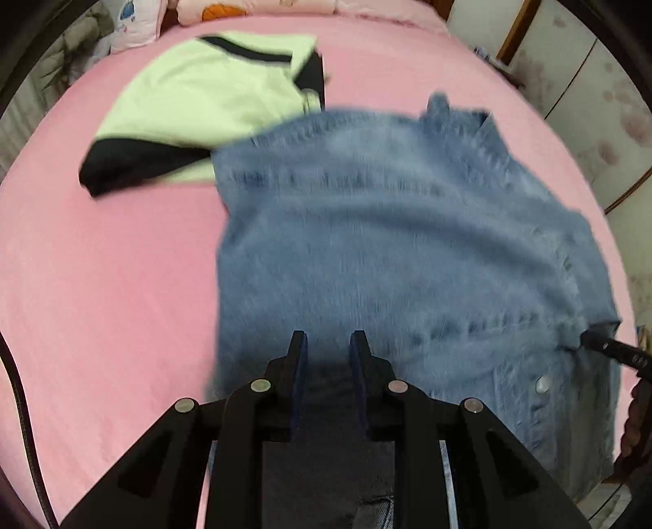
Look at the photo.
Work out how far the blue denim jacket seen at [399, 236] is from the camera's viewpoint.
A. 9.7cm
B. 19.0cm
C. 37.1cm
B.
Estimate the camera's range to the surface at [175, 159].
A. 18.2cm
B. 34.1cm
A.
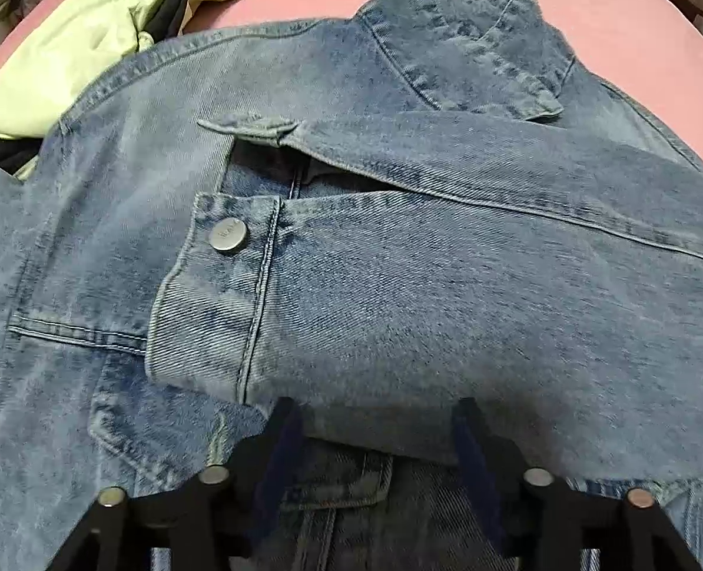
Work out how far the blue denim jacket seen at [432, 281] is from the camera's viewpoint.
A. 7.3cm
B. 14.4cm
B.
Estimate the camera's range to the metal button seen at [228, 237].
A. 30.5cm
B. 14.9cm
B.
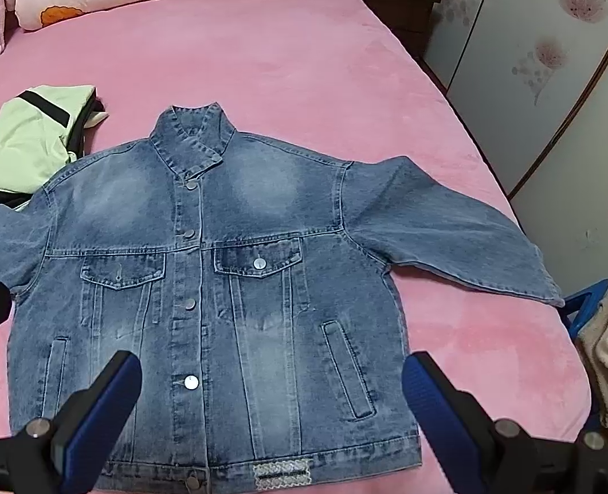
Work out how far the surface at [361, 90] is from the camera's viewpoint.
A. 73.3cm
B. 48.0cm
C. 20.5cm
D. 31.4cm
A.
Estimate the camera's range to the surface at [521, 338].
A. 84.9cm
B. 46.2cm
B.
